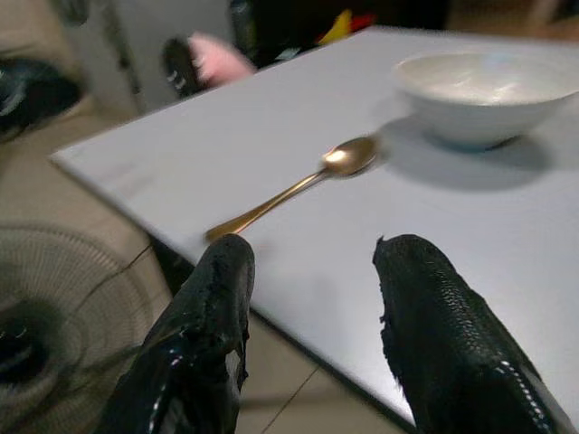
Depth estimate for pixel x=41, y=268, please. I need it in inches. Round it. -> Estimated at 26 in.
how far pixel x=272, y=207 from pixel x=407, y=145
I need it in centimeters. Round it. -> It's about 15 cm.
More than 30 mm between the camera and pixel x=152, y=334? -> yes
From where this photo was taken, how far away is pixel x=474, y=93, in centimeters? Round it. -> Around 37 cm.
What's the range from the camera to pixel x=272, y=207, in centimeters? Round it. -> It's roughly 29 cm from the lens.
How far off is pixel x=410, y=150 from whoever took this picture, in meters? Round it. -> About 0.34 m.
